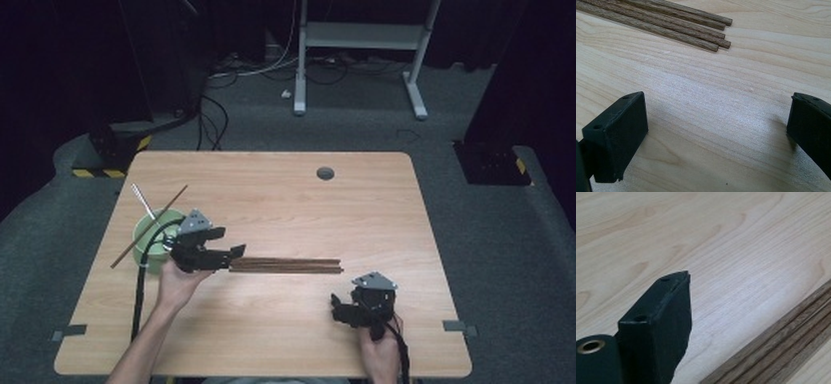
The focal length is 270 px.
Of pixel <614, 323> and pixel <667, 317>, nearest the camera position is pixel <667, 317>.
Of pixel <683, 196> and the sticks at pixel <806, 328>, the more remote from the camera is pixel <683, 196>.
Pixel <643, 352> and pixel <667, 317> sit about 12 mm from each other.
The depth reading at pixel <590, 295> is 225 mm.
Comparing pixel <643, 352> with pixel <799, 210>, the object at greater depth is pixel <799, 210>.
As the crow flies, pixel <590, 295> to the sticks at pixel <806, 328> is 170 mm.
